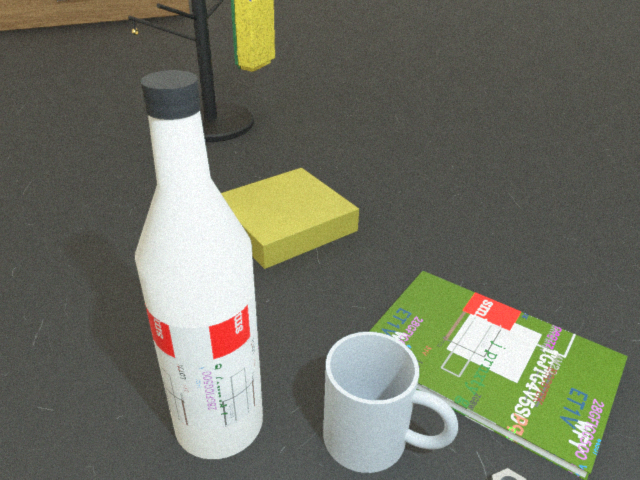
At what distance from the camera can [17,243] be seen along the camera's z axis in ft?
2.19

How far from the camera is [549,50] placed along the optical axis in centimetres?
138.0

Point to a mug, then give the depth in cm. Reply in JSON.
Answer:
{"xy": [376, 423], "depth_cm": 39.3}

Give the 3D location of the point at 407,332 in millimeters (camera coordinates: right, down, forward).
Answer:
(88, 93, 542)

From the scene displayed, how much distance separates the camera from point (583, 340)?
0.54m

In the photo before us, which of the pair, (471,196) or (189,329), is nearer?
(189,329)

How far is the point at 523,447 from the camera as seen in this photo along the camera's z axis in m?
0.45

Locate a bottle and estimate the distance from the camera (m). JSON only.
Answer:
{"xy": [197, 282], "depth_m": 0.329}

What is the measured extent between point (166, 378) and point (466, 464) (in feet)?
0.82

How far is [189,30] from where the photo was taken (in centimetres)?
146.2

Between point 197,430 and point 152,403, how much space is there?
0.08 m

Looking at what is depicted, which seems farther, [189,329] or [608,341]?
[608,341]

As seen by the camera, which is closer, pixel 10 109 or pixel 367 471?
pixel 367 471

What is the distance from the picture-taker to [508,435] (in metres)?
0.46

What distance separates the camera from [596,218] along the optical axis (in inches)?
29.19

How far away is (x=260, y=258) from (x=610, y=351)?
382 millimetres

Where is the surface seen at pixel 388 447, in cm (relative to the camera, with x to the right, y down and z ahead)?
(5.3, 16.1, 41.5)

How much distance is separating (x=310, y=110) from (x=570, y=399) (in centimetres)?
71.6

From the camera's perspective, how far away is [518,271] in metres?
0.64
